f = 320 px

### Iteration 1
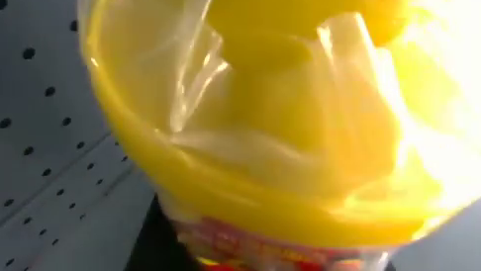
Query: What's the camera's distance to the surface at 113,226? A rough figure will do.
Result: about 0.23 m
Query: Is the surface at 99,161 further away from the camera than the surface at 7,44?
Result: yes

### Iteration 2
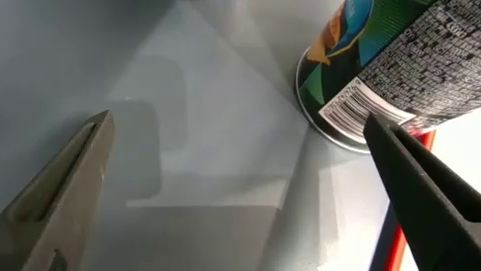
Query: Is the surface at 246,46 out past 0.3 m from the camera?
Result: no
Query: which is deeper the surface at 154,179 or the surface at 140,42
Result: the surface at 140,42
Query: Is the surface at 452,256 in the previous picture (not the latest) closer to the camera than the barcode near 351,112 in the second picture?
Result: no
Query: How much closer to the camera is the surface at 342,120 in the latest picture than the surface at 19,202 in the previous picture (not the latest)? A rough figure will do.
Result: 0.04 m
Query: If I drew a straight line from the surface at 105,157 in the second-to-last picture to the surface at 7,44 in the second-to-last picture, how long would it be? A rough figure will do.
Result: about 0.11 m
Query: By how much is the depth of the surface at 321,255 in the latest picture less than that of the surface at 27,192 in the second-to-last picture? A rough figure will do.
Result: 0.04 m
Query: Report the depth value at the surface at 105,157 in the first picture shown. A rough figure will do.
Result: about 0.23 m
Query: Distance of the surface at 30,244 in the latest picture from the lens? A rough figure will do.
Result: about 0.07 m
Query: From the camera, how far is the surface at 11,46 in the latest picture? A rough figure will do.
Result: about 0.15 m
